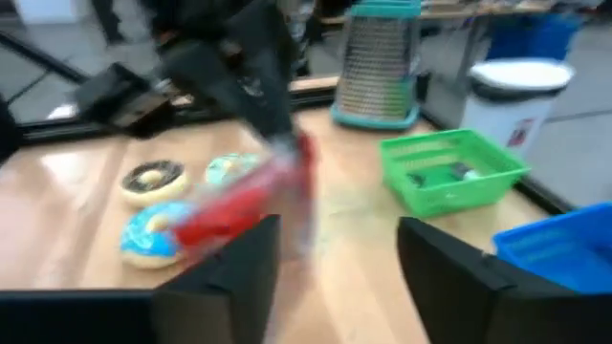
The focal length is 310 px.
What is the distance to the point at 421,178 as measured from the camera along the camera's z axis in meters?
0.432

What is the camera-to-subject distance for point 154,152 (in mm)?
512

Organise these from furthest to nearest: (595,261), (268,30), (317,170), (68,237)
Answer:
(317,170)
(68,237)
(595,261)
(268,30)

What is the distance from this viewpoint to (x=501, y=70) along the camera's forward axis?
1531 mm

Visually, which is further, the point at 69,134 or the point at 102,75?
the point at 69,134

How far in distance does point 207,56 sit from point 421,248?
14.1 cm

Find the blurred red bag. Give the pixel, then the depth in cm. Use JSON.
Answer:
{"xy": [239, 206], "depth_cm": 13.3}

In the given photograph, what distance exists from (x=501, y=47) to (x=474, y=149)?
9.069 feet

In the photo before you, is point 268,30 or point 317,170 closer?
point 268,30

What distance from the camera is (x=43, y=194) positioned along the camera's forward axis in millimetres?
427

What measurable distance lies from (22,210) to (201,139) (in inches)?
10.27

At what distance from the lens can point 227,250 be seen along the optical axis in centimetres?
7.6

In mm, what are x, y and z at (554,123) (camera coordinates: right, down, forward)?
(1854, -372, 2300)

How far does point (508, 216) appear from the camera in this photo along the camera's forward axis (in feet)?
1.241

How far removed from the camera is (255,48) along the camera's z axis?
0.539 feet

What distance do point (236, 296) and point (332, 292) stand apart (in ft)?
0.837

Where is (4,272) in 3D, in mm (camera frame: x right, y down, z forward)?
(-318, 104, 321)

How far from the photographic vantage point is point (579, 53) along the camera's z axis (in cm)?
368.8
